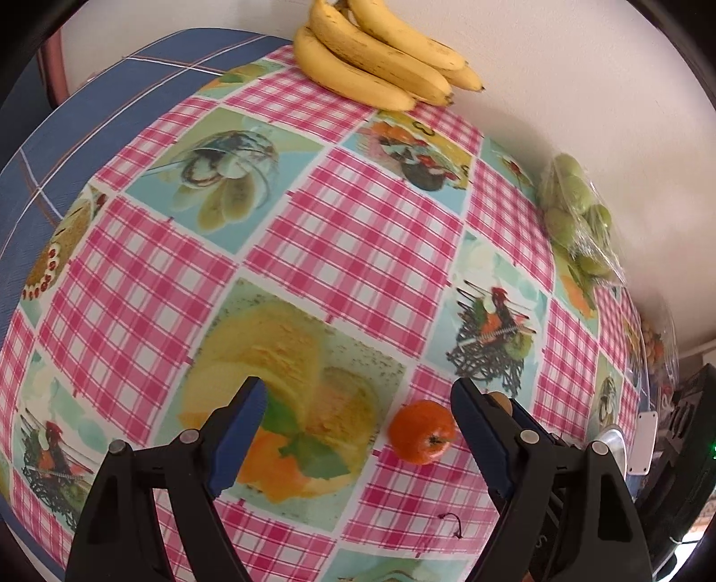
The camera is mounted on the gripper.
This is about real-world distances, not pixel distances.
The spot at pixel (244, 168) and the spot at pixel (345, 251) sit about 9.8 centimetres from each other.
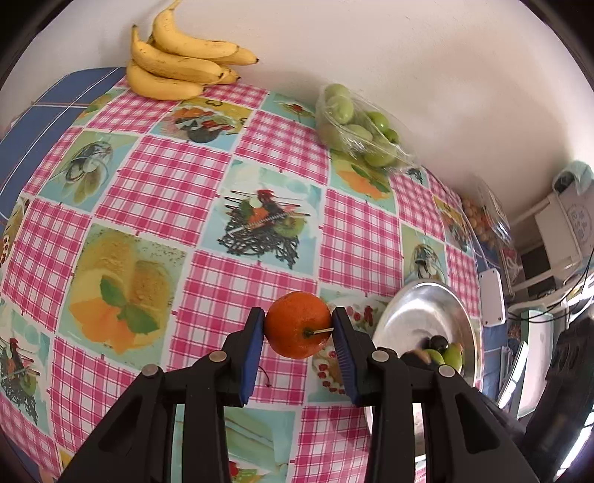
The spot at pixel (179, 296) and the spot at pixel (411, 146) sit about 49.6 centimetres from each other.
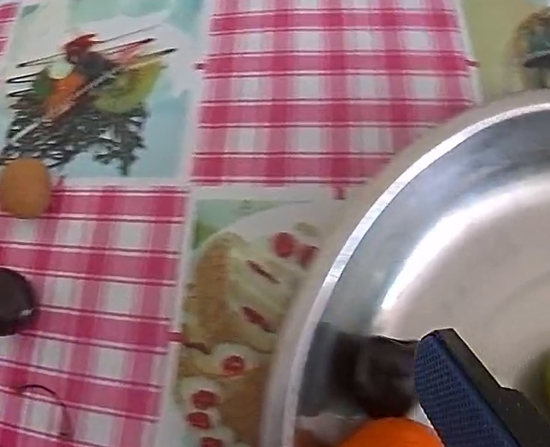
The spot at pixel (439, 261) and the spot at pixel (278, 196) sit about 6.9 centimetres from each other.
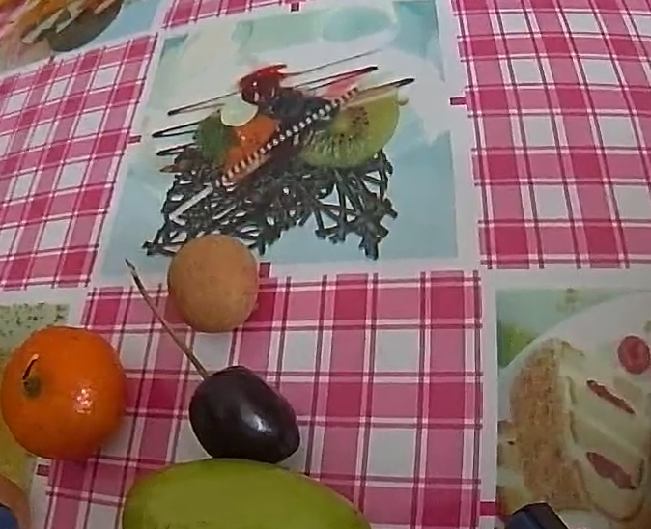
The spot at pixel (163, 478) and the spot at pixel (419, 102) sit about 14.1 centimetres from each other.
